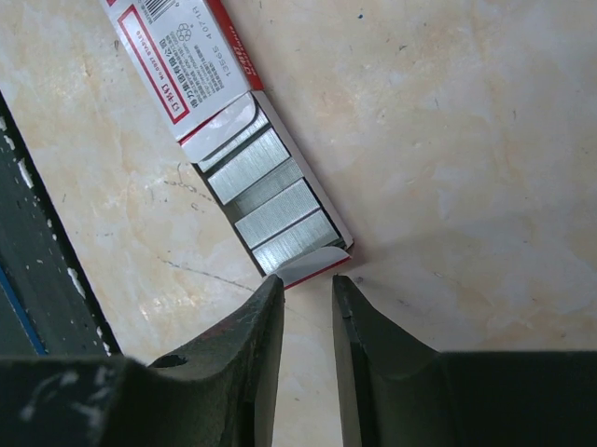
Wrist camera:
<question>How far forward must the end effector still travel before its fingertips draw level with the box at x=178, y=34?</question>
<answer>2.3 in</answer>
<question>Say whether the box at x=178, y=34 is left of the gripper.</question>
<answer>yes</answer>
